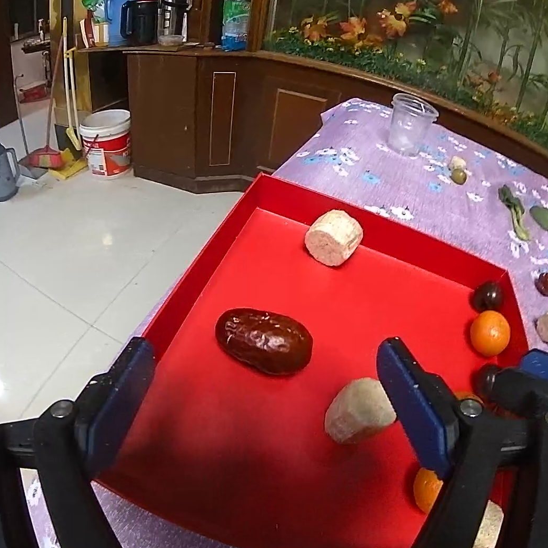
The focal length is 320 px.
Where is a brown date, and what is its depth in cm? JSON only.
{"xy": [264, 341], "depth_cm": 15.5}
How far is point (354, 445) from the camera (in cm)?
14.3
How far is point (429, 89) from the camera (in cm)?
111.0
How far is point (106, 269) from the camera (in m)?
1.191
